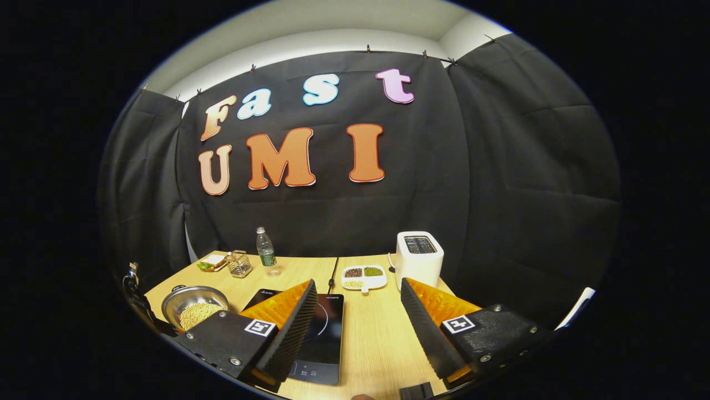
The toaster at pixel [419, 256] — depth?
It's 410 millimeters away.
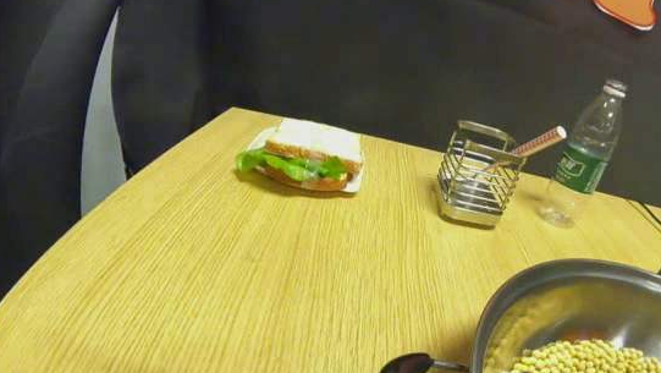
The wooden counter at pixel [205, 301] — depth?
It's 239 millimeters away.
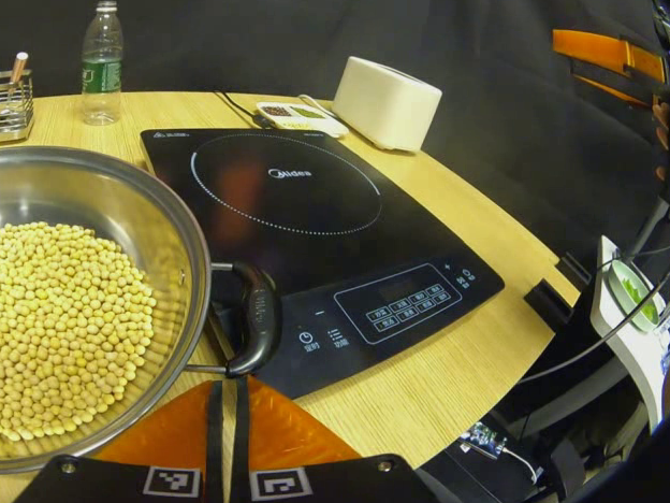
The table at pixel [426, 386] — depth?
It's 262 millimeters away.
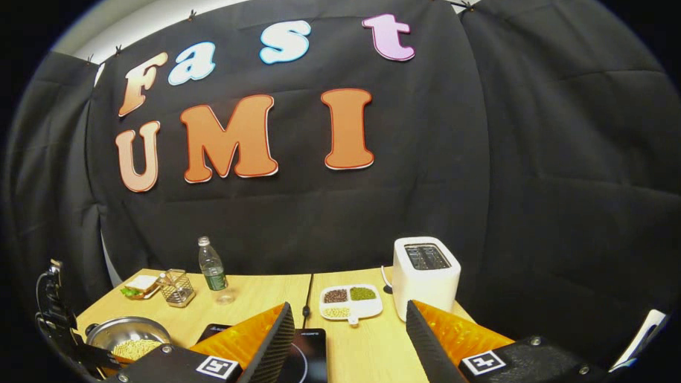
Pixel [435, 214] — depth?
It's 814 millimeters away.
